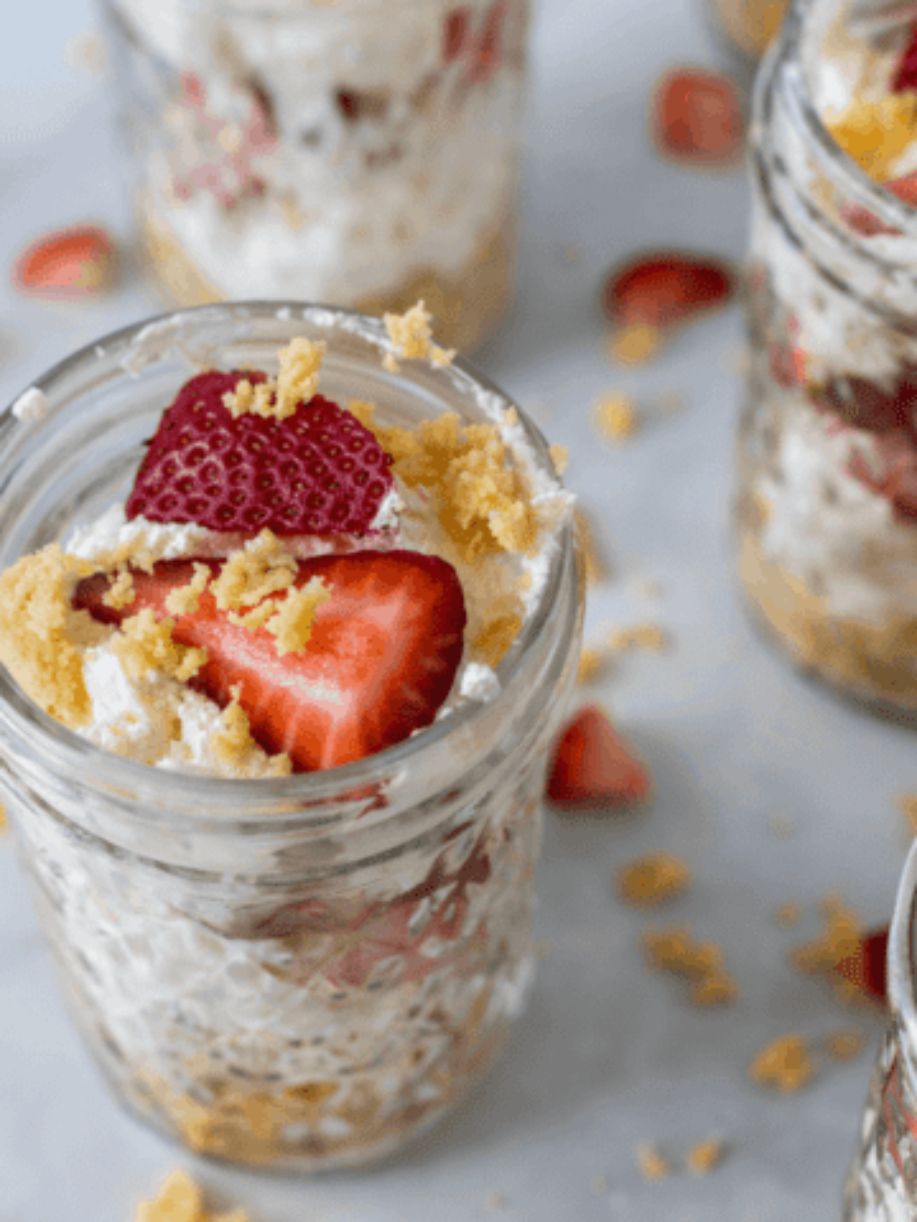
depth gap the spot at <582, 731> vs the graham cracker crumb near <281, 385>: 9.9 centimeters
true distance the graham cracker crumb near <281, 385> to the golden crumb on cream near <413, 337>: 1.8 centimeters
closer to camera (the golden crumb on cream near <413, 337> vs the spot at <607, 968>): the golden crumb on cream near <413, 337>
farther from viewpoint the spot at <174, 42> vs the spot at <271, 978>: the spot at <174, 42>
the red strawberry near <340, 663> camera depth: 29.4 centimeters
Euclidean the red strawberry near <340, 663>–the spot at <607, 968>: 11.5 centimeters
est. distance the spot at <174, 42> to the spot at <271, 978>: 15.9 centimeters
